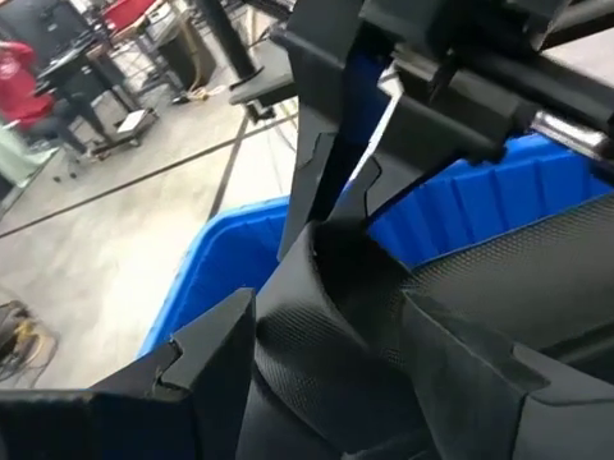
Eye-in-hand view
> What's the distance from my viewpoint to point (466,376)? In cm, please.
7cm
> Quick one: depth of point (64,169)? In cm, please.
460cm
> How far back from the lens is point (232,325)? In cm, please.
8cm
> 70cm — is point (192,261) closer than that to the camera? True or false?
True
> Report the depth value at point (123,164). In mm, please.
3916mm
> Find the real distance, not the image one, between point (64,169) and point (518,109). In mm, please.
5346mm
